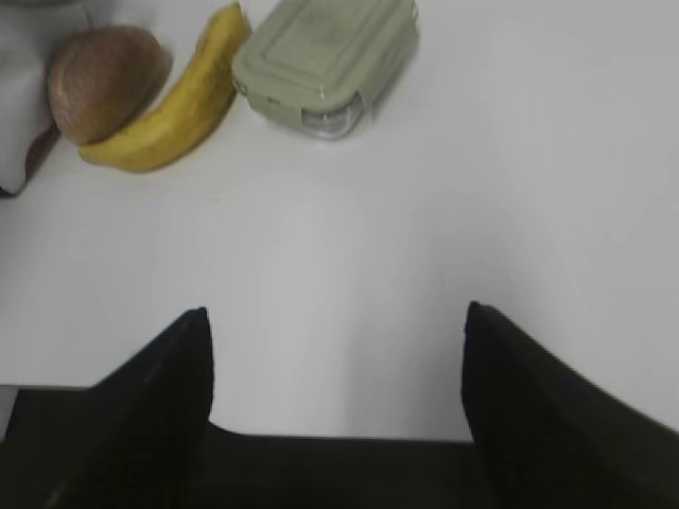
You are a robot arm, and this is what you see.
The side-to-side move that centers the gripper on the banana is 10 cm left.
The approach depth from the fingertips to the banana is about 31 cm.
